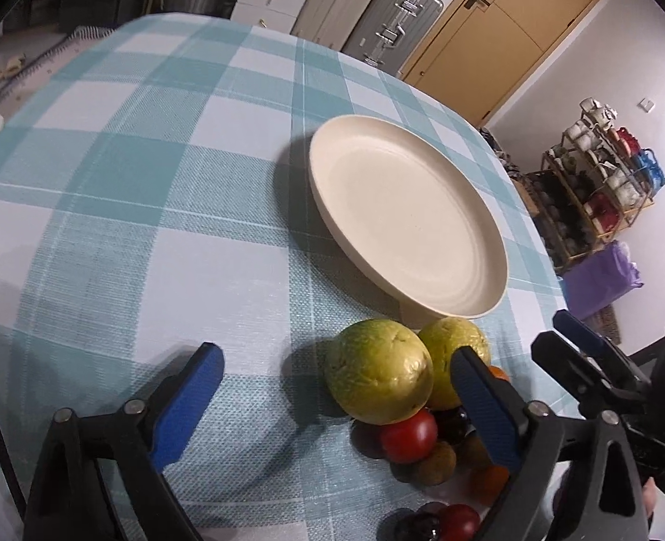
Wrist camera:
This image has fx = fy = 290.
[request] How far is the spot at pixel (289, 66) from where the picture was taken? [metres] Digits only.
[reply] 0.289
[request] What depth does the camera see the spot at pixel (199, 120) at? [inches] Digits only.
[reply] 7.2
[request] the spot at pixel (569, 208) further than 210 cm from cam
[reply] No
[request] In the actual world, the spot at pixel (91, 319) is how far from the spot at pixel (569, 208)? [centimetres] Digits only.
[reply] 195.8
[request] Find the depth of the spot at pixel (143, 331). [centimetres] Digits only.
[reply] 11.0
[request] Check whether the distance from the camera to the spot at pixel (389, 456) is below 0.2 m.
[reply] Yes
